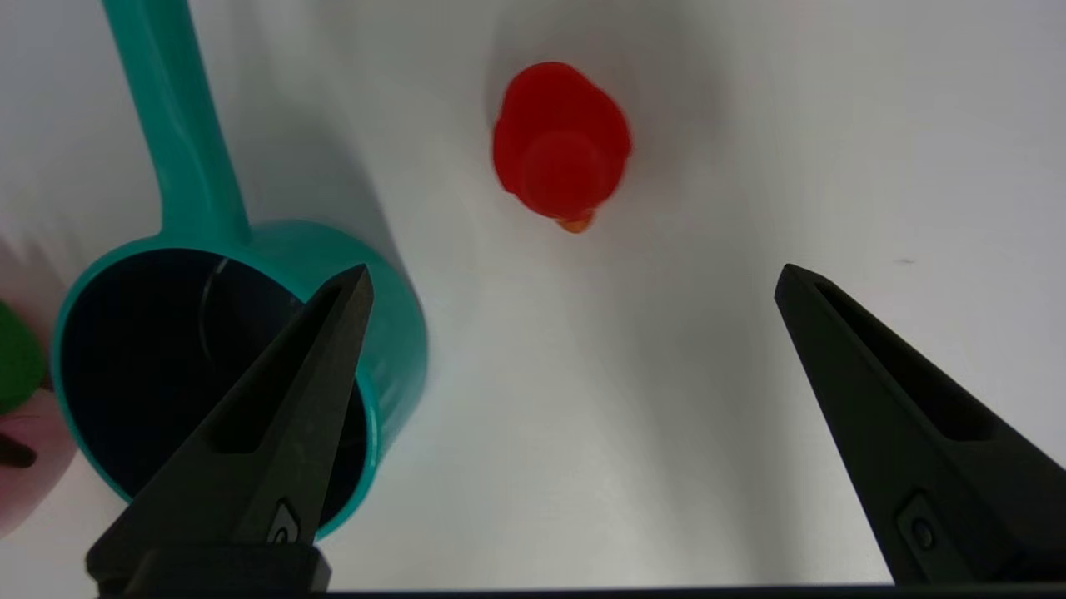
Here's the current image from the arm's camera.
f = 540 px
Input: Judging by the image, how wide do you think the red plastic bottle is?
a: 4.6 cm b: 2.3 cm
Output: a
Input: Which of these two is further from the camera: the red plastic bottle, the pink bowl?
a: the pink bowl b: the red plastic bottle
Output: a
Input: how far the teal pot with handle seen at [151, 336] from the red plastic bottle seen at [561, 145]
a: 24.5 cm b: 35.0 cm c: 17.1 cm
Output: c
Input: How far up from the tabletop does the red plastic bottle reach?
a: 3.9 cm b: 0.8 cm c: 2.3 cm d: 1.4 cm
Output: a
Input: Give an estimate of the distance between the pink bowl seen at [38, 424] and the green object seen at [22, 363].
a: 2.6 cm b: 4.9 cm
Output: a
